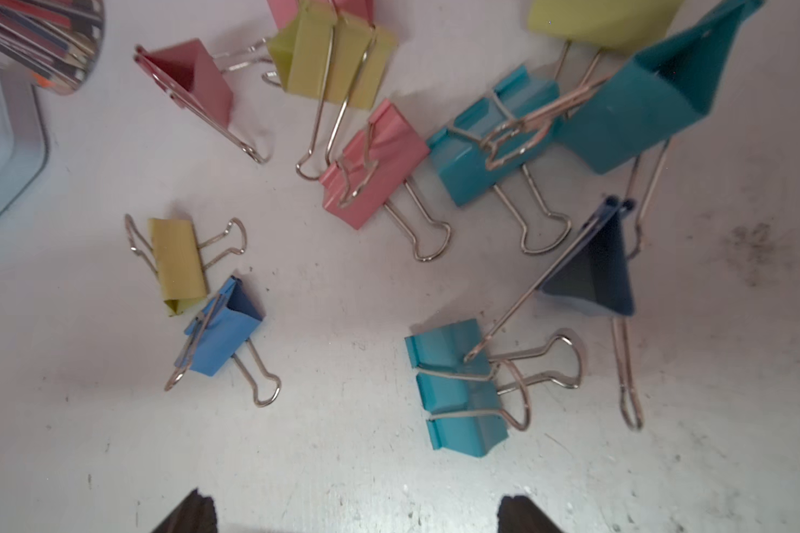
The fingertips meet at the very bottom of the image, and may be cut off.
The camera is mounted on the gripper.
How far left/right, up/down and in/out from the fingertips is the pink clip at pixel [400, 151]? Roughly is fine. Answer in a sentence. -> The move that takes the tool tip to the pink clip at pixel [400, 151], in its own frame, is 0.01 m to the right, 0.07 m up and 0.12 m forward.
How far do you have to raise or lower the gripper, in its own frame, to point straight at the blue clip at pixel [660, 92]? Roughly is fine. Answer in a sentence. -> In the tool frame, the vertical correction needed to align with the blue clip at pixel [660, 92] is 0.09 m up.
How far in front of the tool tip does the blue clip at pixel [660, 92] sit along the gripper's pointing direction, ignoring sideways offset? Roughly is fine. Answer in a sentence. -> Only counting the approach direction, the blue clip at pixel [660, 92] is forward of the fingertip plane by 0.06 m.
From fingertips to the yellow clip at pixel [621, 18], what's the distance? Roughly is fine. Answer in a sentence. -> Distance from the claw tips to the yellow clip at pixel [621, 18] is estimated at 0.19 m.
